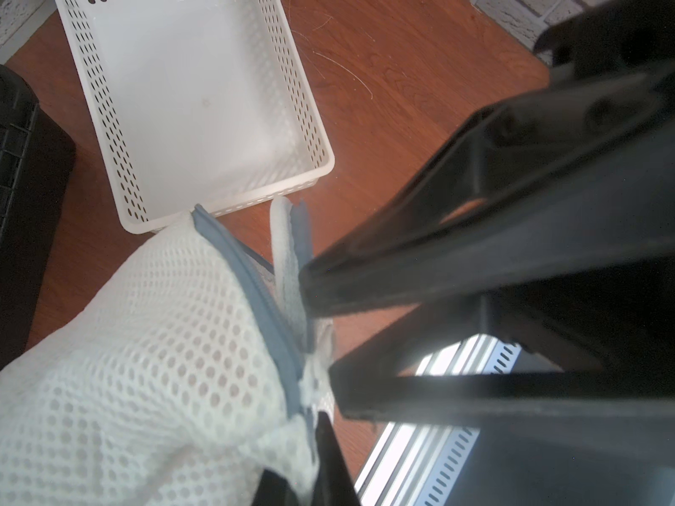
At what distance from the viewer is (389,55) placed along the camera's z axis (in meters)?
0.488

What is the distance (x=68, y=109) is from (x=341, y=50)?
410mm

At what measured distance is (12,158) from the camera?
0.263m

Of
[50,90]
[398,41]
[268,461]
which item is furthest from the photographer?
[398,41]

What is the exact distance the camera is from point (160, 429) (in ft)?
0.230

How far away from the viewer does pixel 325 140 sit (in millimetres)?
350

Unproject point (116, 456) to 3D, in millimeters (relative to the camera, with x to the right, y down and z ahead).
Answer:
(-64, 56, 75)

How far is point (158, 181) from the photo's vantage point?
37.2cm

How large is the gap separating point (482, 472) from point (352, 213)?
1.332 feet

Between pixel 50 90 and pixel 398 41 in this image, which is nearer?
pixel 50 90

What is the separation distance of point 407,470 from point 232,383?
44.8 centimetres

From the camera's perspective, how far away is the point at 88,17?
0.363 m

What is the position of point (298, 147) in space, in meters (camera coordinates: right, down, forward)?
(-0.060, -0.146, 0.424)

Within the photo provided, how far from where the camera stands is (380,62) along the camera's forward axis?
1.580 feet

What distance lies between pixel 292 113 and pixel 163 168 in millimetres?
200

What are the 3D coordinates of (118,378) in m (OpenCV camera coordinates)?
(-0.060, 0.032, 0.071)

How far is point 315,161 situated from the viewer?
0.391 metres

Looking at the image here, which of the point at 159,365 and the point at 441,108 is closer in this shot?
the point at 159,365

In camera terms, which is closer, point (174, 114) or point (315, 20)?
point (174, 114)

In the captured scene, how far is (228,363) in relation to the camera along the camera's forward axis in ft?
0.228

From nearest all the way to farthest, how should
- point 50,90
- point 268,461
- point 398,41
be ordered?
1. point 268,461
2. point 50,90
3. point 398,41

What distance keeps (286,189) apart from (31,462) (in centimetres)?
33.2

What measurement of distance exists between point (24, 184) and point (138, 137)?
139mm
